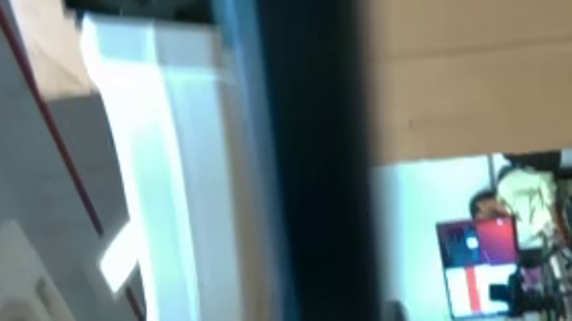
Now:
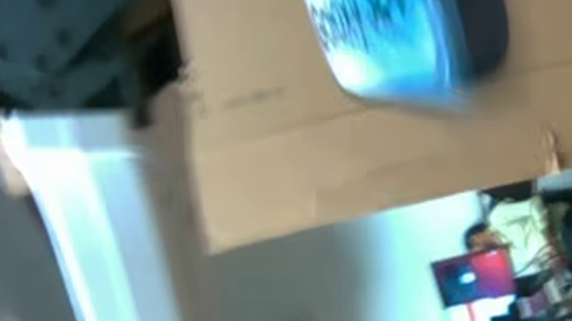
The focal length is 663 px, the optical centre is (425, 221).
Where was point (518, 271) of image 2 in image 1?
[522, 242]
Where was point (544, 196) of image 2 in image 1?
[557, 171]
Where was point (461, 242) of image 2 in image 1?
[466, 207]
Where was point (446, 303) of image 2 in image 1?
[447, 265]
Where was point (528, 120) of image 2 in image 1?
out of view
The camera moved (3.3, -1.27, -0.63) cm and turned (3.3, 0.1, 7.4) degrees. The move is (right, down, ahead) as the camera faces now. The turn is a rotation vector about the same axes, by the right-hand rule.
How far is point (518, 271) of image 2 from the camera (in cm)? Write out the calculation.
Same point in image 1: (522, 242)
Lens distortion: small
Corrected for the turn = (522, 242) rotated by (-3.3, -0.1, -7.4) degrees = (525, 268)
Parallax in x = 525 - 518 = 7 px, too small to triangulate
Estimated depth ≈ 287.8 cm
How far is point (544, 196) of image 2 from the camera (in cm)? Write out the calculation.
Same point in image 1: (557, 171)
Lens distortion: small
Corrected for the turn = (557, 171) rotated by (-3.3, -0.1, -7.4) degrees = (550, 193)
Parallax in x = 550 - 544 = 6 px, too small to triangulate
Estimated depth ≈ 350.7 cm
